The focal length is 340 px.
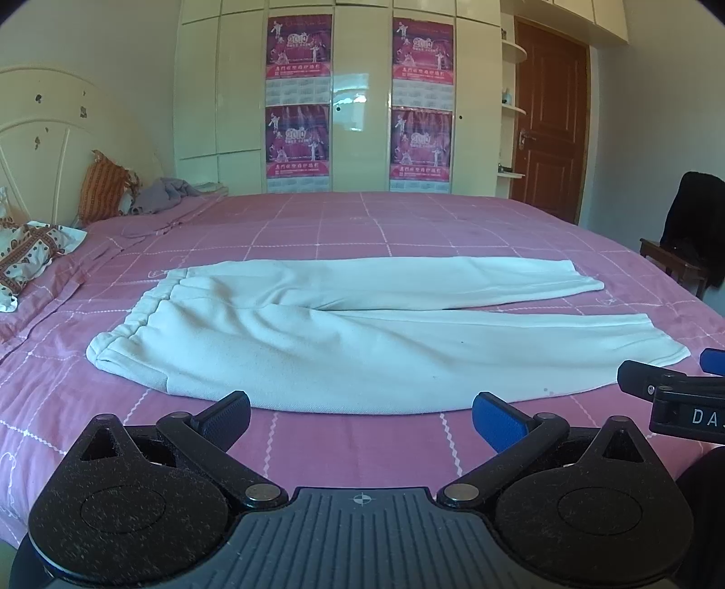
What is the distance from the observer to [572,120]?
2267 mm

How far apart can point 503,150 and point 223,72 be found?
6.913 ft

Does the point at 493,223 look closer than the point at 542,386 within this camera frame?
No

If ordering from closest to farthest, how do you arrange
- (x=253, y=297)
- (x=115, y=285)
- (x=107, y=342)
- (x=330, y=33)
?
(x=107, y=342) < (x=253, y=297) < (x=115, y=285) < (x=330, y=33)

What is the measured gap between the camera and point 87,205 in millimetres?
866

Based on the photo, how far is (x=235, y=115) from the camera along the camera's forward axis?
5.629 ft

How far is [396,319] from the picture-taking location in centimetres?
46.3

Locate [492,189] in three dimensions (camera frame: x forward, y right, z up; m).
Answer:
(2.108, 0.897, 0.852)

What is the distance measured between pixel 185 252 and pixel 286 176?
140.3cm

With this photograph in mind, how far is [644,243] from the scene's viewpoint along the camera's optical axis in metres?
1.54

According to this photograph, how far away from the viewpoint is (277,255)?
69.6 cm

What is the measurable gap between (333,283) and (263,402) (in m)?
0.30

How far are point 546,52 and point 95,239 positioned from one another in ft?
10.85

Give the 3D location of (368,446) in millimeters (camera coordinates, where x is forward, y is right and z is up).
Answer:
(272, 5, -111)

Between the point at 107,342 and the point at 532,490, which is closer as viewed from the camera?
the point at 532,490

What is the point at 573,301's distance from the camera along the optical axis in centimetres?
53.1

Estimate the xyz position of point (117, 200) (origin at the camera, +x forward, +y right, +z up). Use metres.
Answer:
(1.007, -0.942, 0.434)

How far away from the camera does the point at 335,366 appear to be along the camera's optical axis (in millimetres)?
365

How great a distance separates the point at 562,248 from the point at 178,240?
103.2cm

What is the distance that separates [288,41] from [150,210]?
4.434 feet

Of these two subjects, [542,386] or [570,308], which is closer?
[542,386]

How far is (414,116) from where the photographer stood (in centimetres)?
183.5

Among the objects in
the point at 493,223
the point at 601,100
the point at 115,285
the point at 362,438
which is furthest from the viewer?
the point at 601,100
